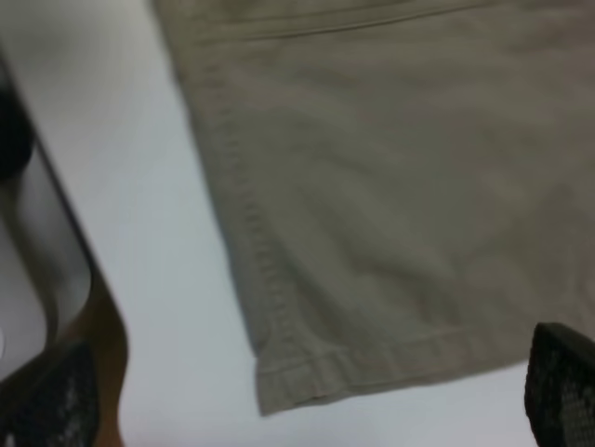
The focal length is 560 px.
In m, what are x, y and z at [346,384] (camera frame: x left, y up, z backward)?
(-0.026, -0.090, -0.321)

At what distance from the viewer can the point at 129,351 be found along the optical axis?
0.981 ft

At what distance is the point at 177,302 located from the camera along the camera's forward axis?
0.30 m

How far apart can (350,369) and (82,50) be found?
0.22 metres

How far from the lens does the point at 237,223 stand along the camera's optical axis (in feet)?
0.97

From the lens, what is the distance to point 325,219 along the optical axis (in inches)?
12.00

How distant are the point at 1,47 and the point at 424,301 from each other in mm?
251

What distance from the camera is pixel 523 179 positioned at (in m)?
0.31

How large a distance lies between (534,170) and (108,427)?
0.27 metres

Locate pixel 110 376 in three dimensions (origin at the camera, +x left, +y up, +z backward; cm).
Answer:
(9.9, -8.0, -30.0)

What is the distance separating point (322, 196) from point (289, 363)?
9.4 cm

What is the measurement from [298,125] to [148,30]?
87mm

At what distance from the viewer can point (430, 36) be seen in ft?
0.97

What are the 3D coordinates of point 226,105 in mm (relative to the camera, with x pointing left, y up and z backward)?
(37, 60, -289)

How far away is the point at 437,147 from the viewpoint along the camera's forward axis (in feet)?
1.00

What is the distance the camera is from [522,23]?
30.3 cm

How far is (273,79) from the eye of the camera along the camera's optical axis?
29.1 cm

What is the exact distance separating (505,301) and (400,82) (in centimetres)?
13.8
